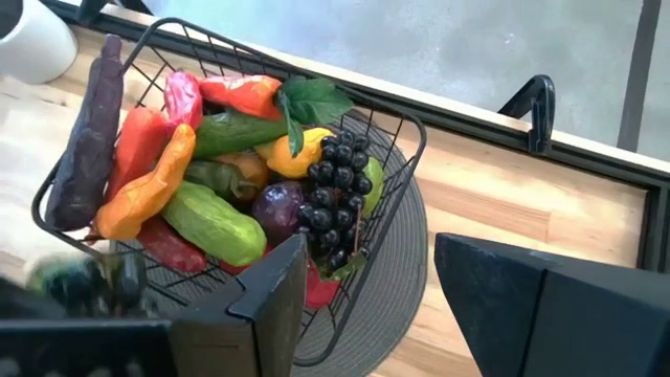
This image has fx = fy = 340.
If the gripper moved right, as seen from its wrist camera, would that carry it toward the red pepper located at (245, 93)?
No.

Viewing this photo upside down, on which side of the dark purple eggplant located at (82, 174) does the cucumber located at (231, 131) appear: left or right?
Left.

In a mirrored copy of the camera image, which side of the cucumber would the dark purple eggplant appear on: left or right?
Right.

